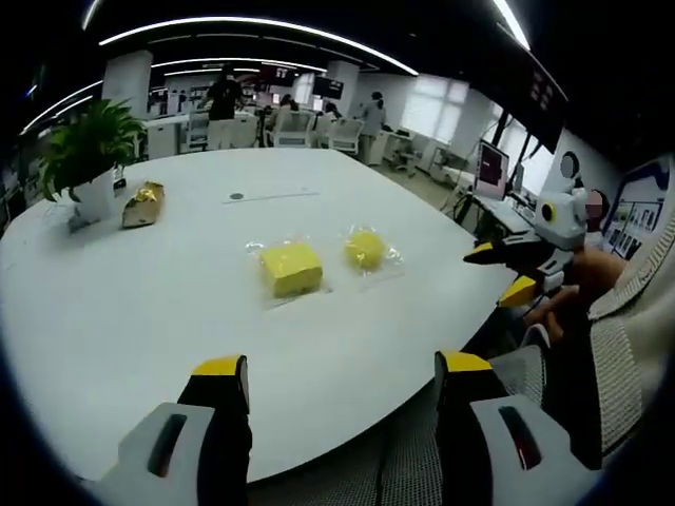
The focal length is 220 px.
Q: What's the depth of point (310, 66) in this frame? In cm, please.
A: 453.7 centimeters
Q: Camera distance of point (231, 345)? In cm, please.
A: 25.0 centimeters
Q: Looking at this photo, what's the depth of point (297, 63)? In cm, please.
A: 426.3 centimeters
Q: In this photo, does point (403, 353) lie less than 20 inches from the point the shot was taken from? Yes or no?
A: yes
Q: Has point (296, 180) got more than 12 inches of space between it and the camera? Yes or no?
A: yes
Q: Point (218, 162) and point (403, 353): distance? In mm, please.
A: 915 millimeters
